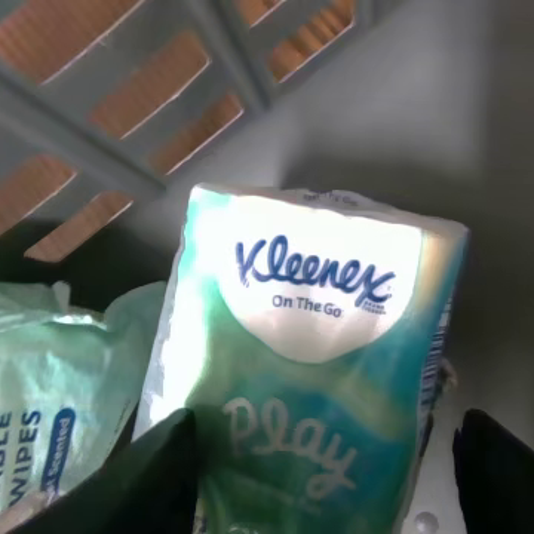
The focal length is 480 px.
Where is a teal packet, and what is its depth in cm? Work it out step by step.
Location: (298, 349)
Endpoints: (159, 335), (433, 398)
Apparent size = sqrt((433 - 159)^2 + (398 - 335)^2) = 281 px
True size: about 5.0 cm
Distance from the camera = focal length * true size / apparent size = 480 * 5.0 / 281 = 8.5 cm
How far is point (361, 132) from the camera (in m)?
0.14
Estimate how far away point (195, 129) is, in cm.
11.4
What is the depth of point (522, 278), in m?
0.13
